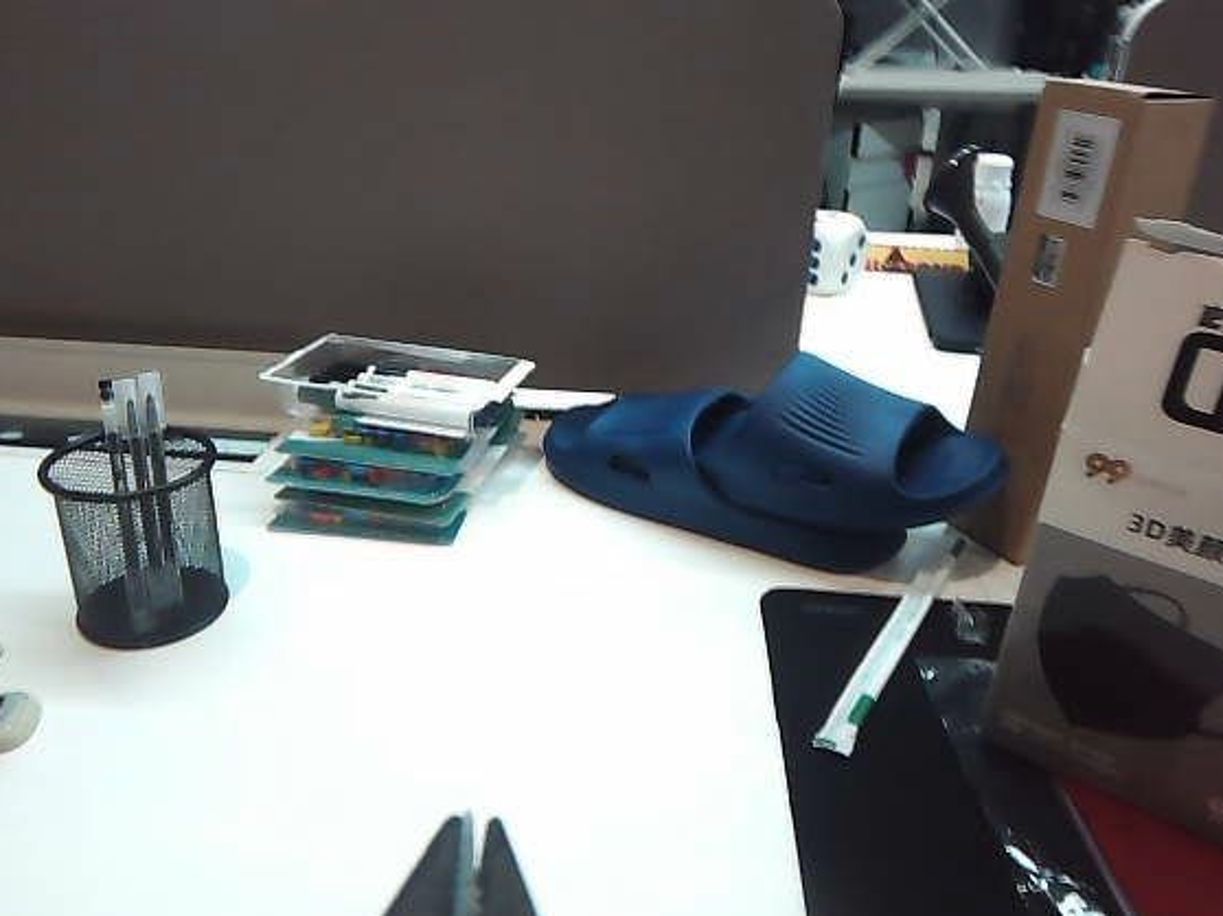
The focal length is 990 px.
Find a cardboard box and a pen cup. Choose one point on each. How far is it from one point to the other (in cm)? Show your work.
Cardboard box: at (1116, 147), depth ≈ 55.3 cm
Pen cup: at (143, 544), depth ≈ 54.5 cm
Difference across the image ≈ 57.7 cm
Depth difference = 55.3 − 54.5 = 0.8 cm
Distance = √(difference across the image² + depth difference²) = √(57.7² + 0.8²) = 57.7 cm
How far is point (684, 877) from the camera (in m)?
0.426
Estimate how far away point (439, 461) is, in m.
0.682
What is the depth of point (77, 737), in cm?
49.6
